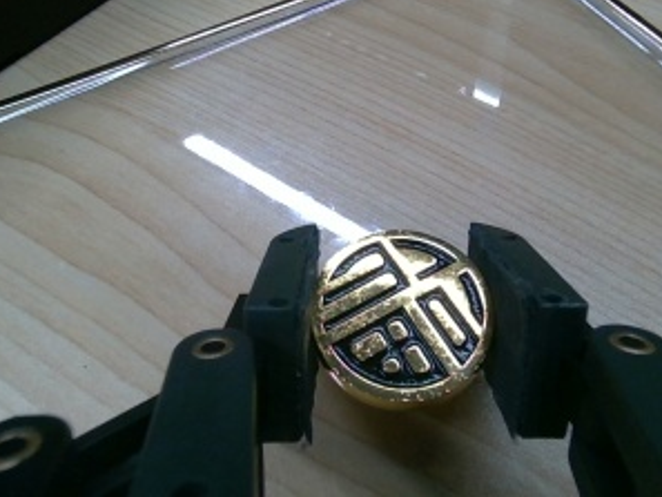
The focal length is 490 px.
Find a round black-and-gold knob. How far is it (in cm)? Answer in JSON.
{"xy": [402, 326], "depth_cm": 8.1}
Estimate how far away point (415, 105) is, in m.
0.15
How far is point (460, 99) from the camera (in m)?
0.15
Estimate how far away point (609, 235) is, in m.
0.13
